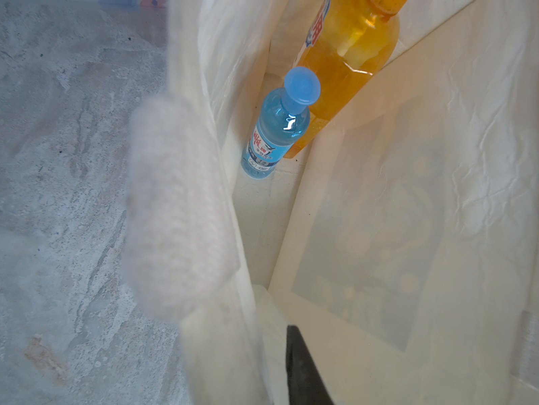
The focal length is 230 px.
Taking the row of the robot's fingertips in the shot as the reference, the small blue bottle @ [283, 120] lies above it.
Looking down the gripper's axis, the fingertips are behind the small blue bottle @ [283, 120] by 15.6 centimeters.
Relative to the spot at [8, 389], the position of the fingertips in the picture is higher.
